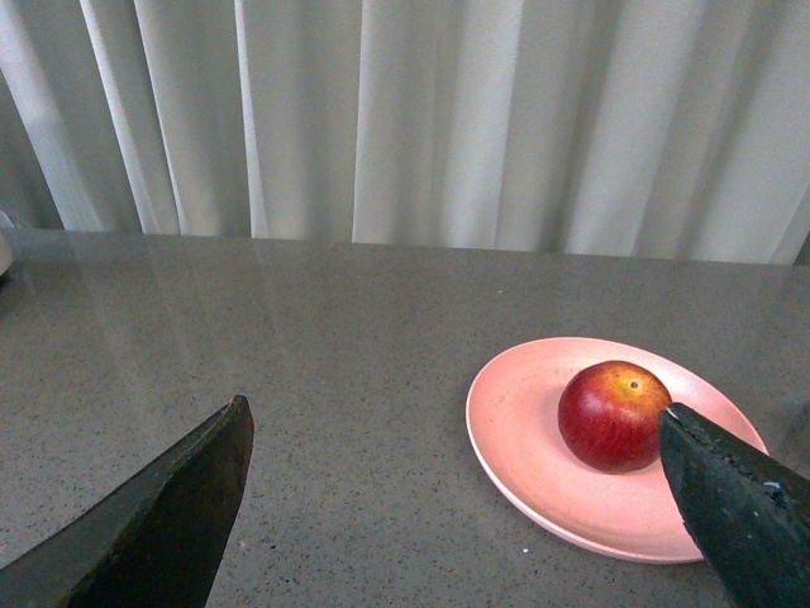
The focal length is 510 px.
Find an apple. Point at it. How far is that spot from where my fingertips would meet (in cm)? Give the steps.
Where the fingertips would meet: at (448, 418), depth ≈ 10.2 cm
Apple: at (611, 404), depth ≈ 35.2 cm
Ahead = object depth - fingertip depth = 35.2 - 10.2 = 25.0 cm
Right of the fingertips ≈ 13.6 cm
Down from the fingertips ≈ 4.4 cm
Total distance = sqrt(ahead^2 + right^2 + down^2) = sqrt(25.0^2 + 13.6^2 + 4.4^2) = 28.8 cm
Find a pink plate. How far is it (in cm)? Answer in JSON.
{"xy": [544, 475], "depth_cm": 37.9}
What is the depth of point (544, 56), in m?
0.589
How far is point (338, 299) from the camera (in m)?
0.614
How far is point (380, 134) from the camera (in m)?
0.650
